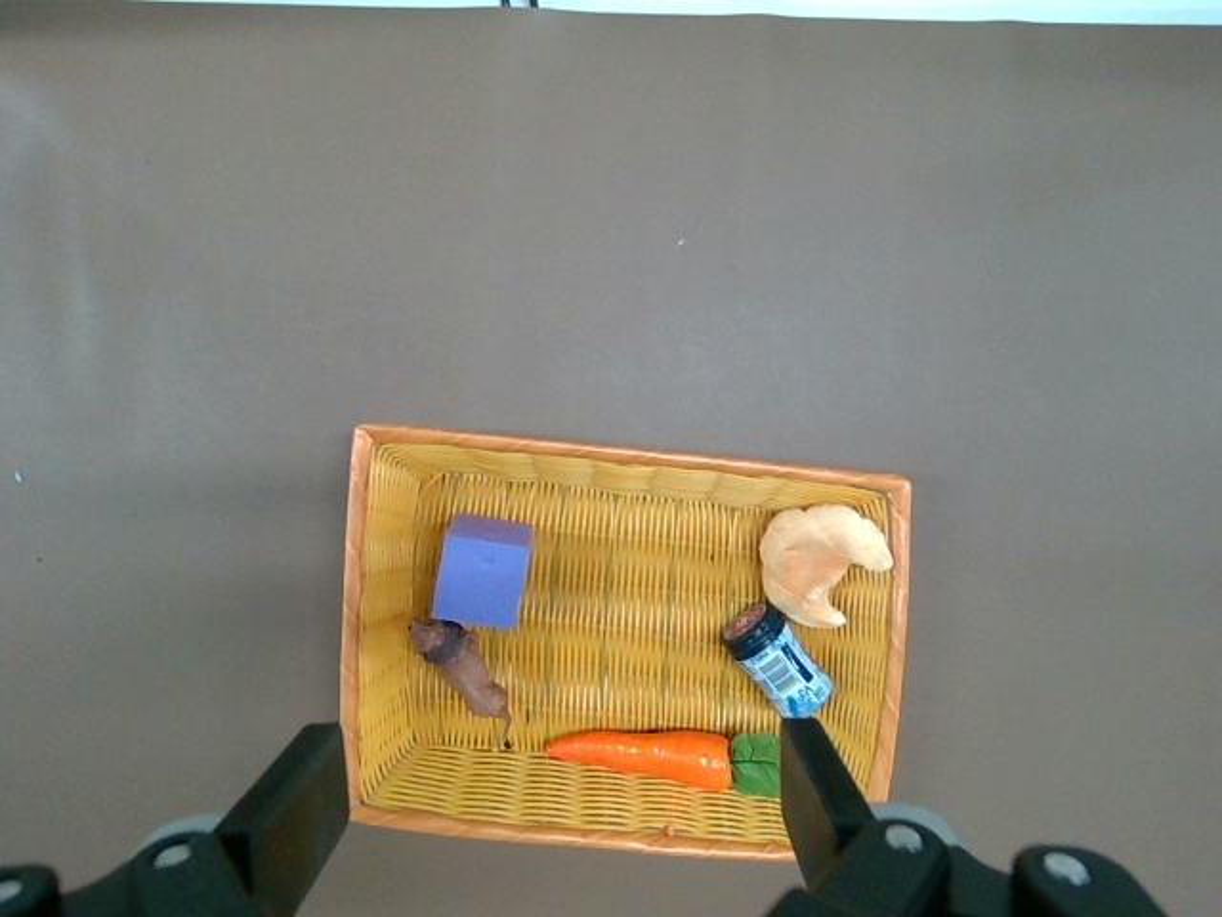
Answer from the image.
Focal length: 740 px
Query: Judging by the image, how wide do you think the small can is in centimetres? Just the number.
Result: 4.1
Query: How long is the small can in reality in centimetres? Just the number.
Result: 8.7
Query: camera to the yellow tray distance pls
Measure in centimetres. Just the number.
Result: 57.6
